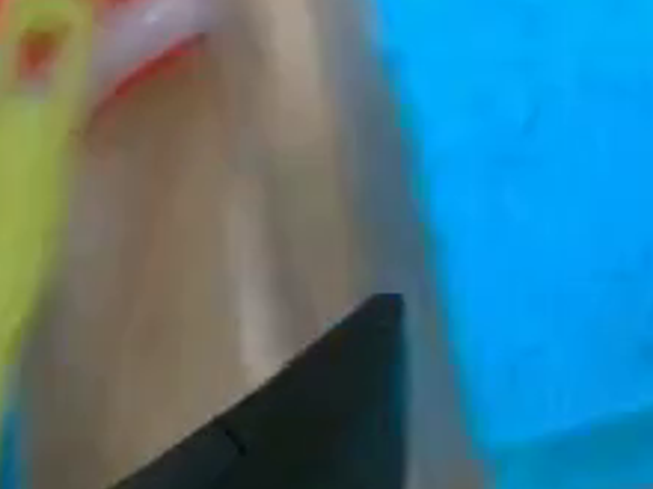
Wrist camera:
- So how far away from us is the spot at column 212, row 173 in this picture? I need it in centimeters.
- 26.8 cm.
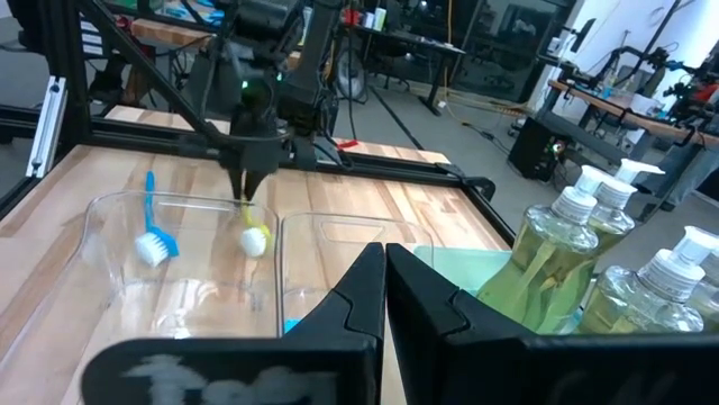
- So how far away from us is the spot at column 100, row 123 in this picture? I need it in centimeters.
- 61.7 cm.
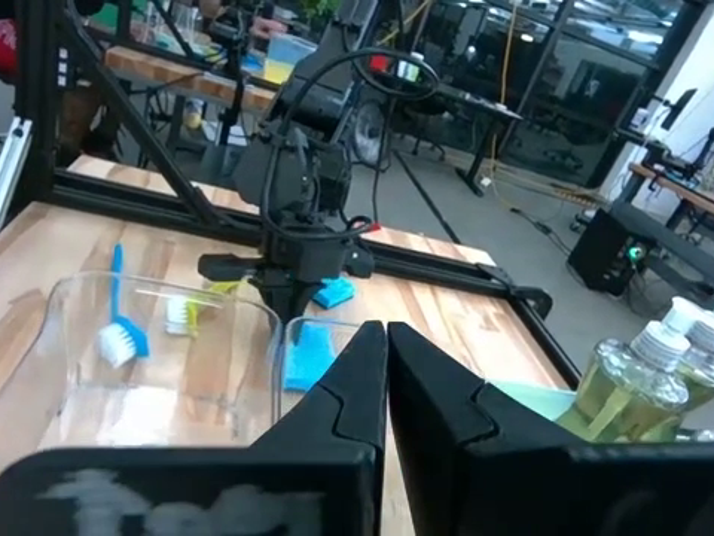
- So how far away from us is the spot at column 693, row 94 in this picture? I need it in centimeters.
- 430.6 cm.
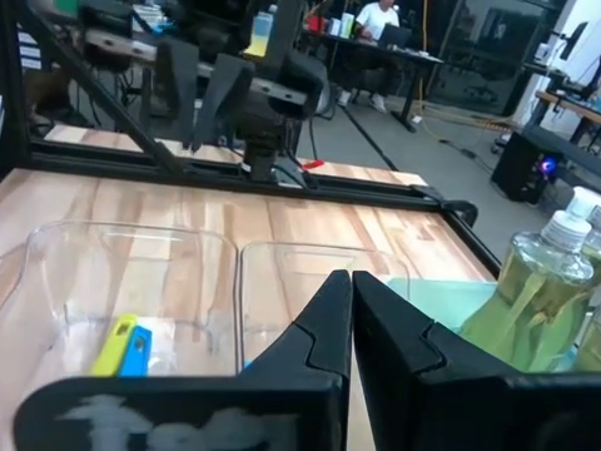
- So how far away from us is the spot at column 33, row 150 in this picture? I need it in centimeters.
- 63.6 cm.
